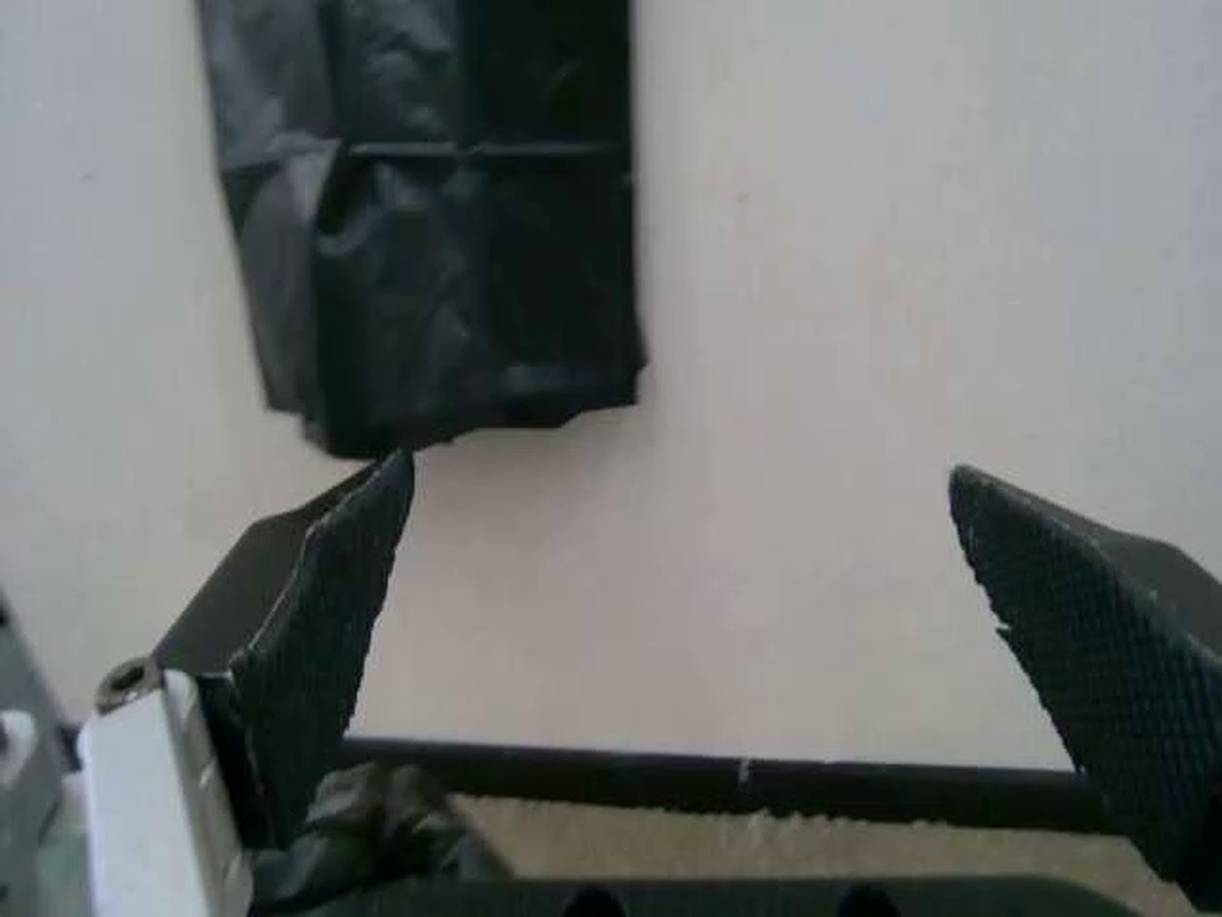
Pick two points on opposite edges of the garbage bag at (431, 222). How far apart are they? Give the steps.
Physical size ≈ 26.5 cm
Edge pixels: (233, 230), (632, 214)
Apparent size = √((632 - 233)² + (230 - 214)²) = 399 px
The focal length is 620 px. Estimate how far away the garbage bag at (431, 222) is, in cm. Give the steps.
Depth = focal length × physical size / apparent size = 620 × 26.5 / 399 = 41.2 cm
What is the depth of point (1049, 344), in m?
0.426
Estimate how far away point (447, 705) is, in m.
0.634
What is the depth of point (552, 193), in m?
0.402
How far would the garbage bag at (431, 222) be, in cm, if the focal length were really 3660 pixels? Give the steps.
Depth = focal length × physical size / apparent size = 3660 × 26.5 / 399 = 243.1 cm
